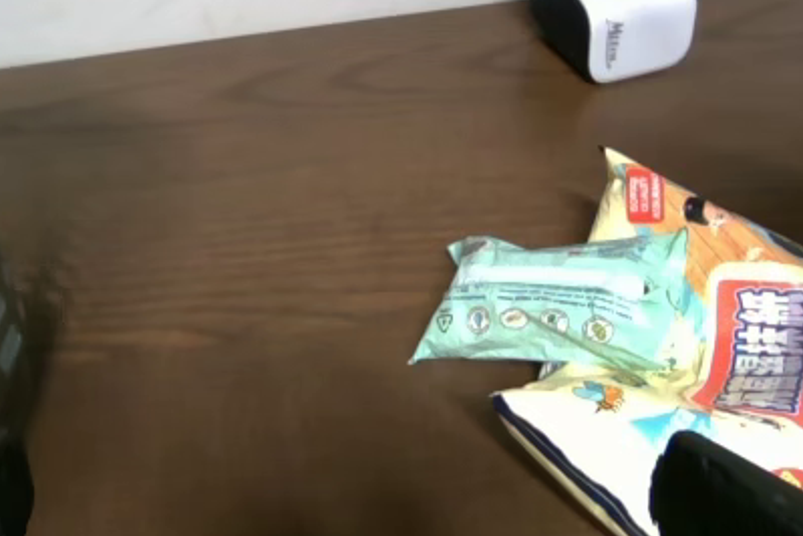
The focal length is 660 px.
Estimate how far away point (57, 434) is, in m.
0.317
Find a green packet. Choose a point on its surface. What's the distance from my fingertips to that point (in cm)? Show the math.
Where the fingertips would meet: pixel (330, 468), depth: about 9.5 cm
Green packet: pixel (576, 303), depth: about 28.5 cm
Ahead = object depth - fingertip depth = 28.5 - 9.5 = 19.0 cm
Right of the fingertips: about 10.5 cm
Down from the fingertips: about -0.5 cm
Distance = sqrt(ahead^2 + right^2 + down^2) = sqrt(19.0^2 + 10.5^2 + (-0.5)^2) = 21.7 cm
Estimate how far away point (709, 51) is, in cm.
51.1
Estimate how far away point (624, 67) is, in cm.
48.0
